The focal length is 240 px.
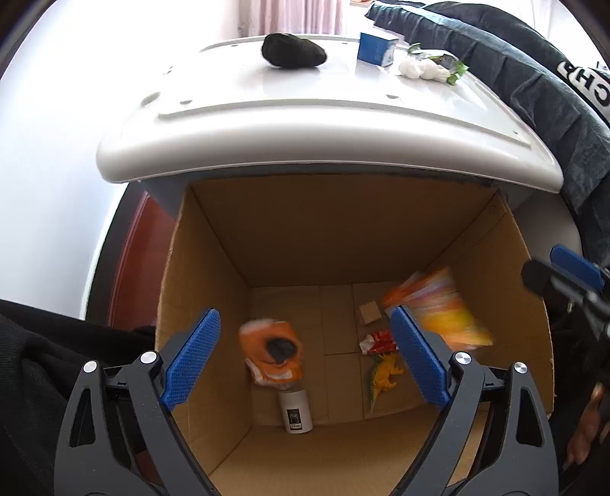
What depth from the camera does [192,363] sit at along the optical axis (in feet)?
0.26

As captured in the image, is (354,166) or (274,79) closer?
(354,166)

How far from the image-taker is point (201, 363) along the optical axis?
8.5 cm

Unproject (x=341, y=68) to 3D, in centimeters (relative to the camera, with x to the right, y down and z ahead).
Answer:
(4.6, -24.5, 24.8)

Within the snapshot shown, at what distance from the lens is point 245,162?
0.16m

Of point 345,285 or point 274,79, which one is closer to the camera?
point 274,79

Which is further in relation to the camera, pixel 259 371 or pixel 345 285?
pixel 345 285

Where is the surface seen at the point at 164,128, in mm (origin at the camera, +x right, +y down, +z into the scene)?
(-134, -113, 169)

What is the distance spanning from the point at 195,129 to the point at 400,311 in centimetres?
18.7

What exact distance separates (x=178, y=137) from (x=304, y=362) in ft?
1.31

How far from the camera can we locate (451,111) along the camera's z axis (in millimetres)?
209

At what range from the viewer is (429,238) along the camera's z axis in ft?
1.01

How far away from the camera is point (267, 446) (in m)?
0.24

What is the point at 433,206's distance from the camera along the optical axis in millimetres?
243

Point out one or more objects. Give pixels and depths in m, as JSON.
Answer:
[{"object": "cardboard box", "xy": [381, 233], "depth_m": 0.292}]

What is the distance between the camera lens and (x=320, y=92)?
0.651ft

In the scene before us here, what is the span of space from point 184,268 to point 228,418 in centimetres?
20.7

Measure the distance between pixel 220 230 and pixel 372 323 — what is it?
1.074 feet
